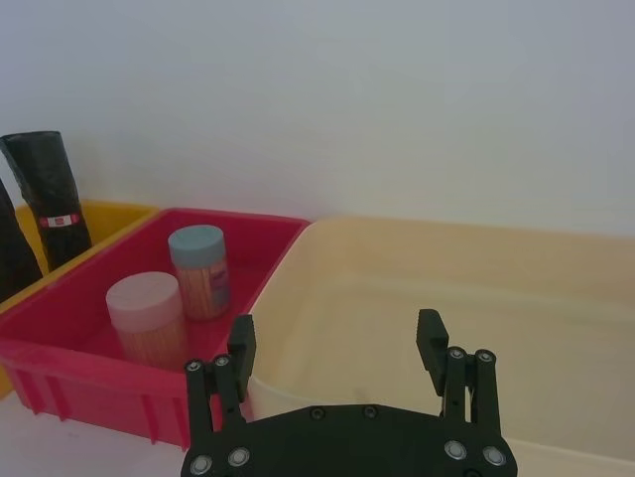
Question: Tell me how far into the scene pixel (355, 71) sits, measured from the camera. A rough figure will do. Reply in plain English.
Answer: The distance between the lens and pixel (355, 71) is 35cm.

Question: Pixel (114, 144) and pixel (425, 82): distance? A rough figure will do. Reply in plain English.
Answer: The distance separating pixel (114, 144) and pixel (425, 82) is roughly 34cm.

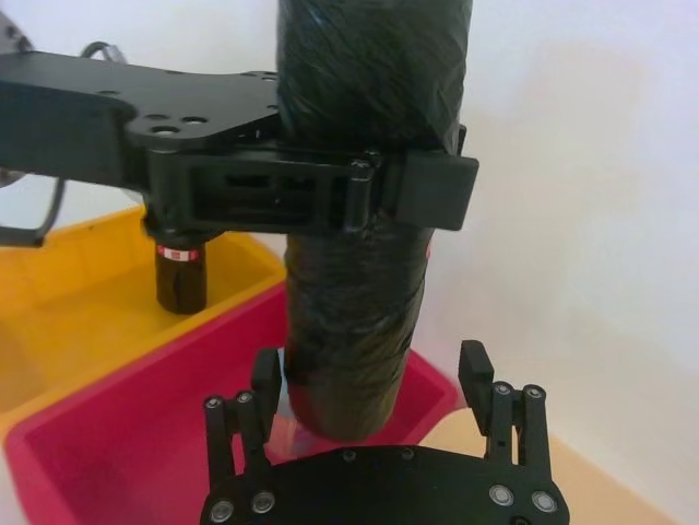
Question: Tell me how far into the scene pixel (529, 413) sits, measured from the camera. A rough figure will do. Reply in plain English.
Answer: The distance between the lens and pixel (529, 413) is 14cm.

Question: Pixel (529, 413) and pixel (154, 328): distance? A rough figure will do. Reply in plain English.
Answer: The distance separating pixel (529, 413) and pixel (154, 328) is roughly 35cm.

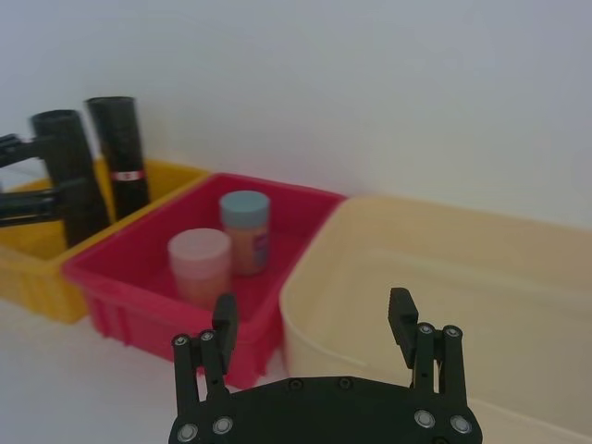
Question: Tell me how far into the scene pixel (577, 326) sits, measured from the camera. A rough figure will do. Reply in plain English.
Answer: The distance between the lens and pixel (577, 326) is 34cm.

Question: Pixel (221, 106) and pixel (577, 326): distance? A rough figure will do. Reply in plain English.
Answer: The distance separating pixel (221, 106) and pixel (577, 326) is roughly 44cm.

